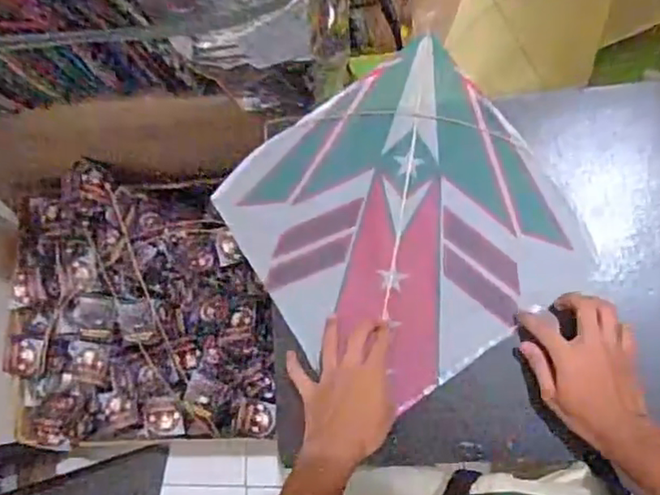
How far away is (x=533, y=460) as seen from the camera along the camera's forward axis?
0.65m

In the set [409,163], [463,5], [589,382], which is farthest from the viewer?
[463,5]

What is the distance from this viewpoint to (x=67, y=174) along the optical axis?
1103mm

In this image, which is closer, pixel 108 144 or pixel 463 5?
pixel 108 144

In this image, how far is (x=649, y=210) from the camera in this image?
64.8 cm

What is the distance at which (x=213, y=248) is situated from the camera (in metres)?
1.06

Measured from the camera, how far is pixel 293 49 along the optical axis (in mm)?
719

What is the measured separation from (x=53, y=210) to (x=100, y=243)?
0.10 metres

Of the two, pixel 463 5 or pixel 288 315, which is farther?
pixel 463 5

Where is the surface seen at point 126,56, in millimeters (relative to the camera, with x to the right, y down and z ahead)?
(-217, -207, 742)

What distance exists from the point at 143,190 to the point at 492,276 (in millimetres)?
635

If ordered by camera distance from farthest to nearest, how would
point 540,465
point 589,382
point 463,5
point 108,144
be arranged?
point 463,5
point 108,144
point 540,465
point 589,382

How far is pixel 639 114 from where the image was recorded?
68.8 centimetres

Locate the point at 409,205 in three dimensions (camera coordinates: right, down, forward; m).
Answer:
(0.091, -0.047, 0.719)

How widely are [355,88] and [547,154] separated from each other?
0.23 metres

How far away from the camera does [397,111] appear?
0.73 meters

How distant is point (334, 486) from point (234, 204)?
357mm

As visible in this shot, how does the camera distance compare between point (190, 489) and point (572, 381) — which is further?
point (190, 489)

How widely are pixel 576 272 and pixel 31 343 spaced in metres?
0.88

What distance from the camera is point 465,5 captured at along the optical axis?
1483mm

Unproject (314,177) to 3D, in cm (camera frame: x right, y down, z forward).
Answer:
(-1.6, -8.0, 75.4)

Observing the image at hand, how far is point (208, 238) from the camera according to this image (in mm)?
1063

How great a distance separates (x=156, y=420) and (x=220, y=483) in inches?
21.53
